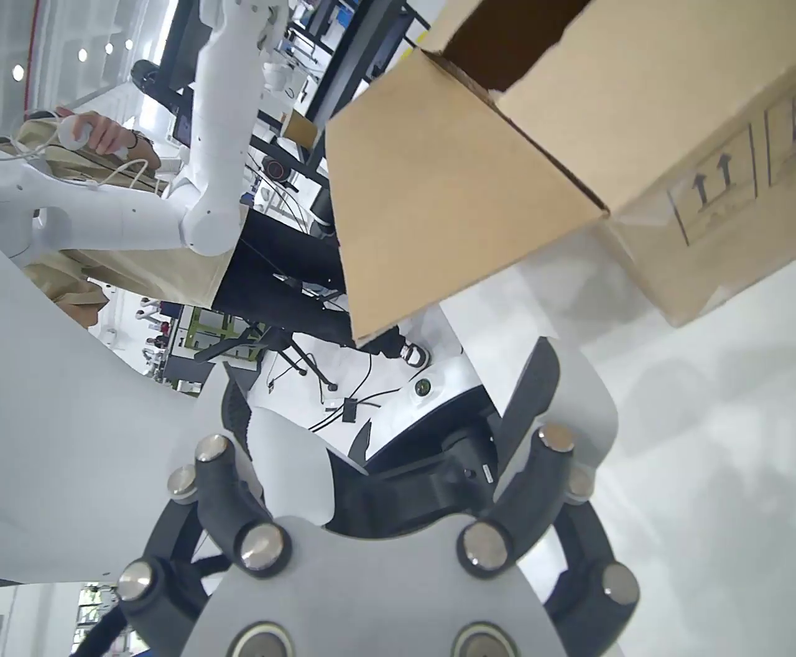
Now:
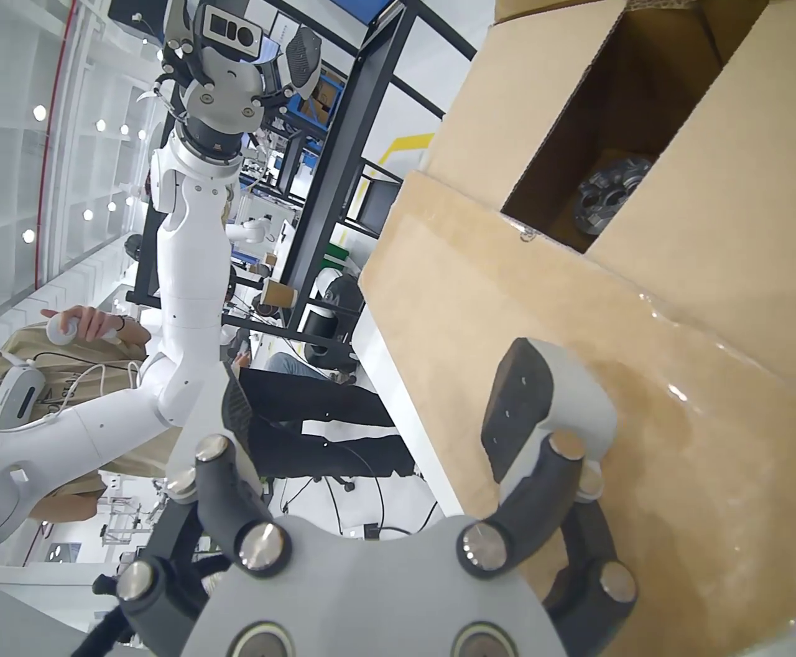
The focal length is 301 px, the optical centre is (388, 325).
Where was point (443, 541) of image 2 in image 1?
on the gripper
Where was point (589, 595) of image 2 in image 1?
on the gripper
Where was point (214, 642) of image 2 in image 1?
on the gripper
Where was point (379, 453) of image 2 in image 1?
hidden
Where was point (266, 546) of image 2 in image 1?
on the gripper
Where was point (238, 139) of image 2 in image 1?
out of view
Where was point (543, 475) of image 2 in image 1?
on the gripper
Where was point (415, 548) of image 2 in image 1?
on the gripper
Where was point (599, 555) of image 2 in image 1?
on the gripper
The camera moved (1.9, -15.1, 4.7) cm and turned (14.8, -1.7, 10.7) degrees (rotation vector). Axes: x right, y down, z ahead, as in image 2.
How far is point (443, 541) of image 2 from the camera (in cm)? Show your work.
Match in image 1: it moves with the camera, so can't triangulate
Depth by eye ≈ 5.6 cm
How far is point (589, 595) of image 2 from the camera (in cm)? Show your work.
Match in image 1: it moves with the camera, so can't triangulate
Depth by eye ≈ 5.6 cm
